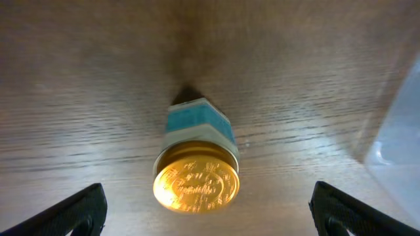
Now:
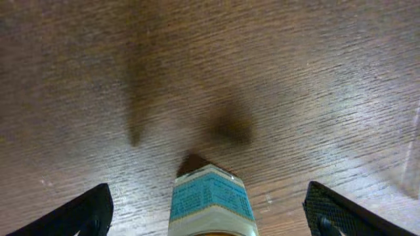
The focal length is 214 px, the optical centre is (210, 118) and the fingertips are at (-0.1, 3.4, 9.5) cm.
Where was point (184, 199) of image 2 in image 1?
[178, 119]
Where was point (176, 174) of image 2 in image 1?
[171, 103]
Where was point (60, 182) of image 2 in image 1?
[57, 90]
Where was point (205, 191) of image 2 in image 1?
[199, 115]
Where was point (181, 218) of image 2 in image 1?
[176, 130]
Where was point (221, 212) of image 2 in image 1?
[212, 129]
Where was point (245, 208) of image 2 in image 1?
[229, 135]
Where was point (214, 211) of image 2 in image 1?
[207, 128]
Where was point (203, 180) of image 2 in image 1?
[197, 107]
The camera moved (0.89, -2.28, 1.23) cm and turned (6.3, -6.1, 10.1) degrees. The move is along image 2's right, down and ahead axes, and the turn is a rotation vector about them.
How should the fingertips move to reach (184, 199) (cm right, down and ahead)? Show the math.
Same point in image 1: (178, 119)
Lens distortion: small
Without the rotation = (178, 119) rotated by (-6.3, 6.1, -10.1) degrees = (203, 146)
Parallax in y = 146 − 199 = -53 px
Pixels from centre = 146 − 118 = 28 px
Depth = (focal length × move down − pixels from centre × move ahead) / parallax = (214 × (-2.28) − 28 × 1.23) / (-53) = (-487.92 − 34.44) / (-53) = -522.36 / (-53) = 9.9 cm
Right of the camera = (x − centre x) × depth / focal length = (184 − 210) × 9.9 / 214 = -1.2 cm
Down from the camera = (y − centre y) × depth / focal length = (199 − 118) × 9.9 / 214 = 3.7 cm
Offset = (right, down, depth) − fingertips = (-1.2, 3.7, 9.9) − (-0.1, 3.4, 9.5) = (-1.1, 0.3, 0.4) cm
Between the fingers? yes
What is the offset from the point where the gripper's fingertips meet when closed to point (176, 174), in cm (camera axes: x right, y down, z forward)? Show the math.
Same point in image 1: (171, 103)
Lens distortion: small
Without the rotation = (171, 103) rotated by (-6.3, 6.1, -10.1) degrees = (194, 131)
Parallax in y = 131 − 174 = -43 px
Pixels from centre = 131 − 118 = 13 px
Depth = (focal length × move down − pixels from centre × move ahead) / parallax = (214 × (-2.28) − 13 × 1.23) / (-43) = (-487.92 − 15.99) / (-43) = -503.91 / (-43) = 11.7 cm
Right of the camera = (x − centre x) × depth / focal length = (176 − 210) × 11.7 / 214 = -1.9 cm
Down from the camera = (y − centre y) × depth / focal length = (174 − 118) × 11.7 / 214 = 3.1 cm
Offset = (right, down, depth) − fingertips = (-1.9, 3.1, 11.7) − (-0.1, 3.4, 9.5) = (-1.8, -0.3, 2.2) cm
Between the fingers? no
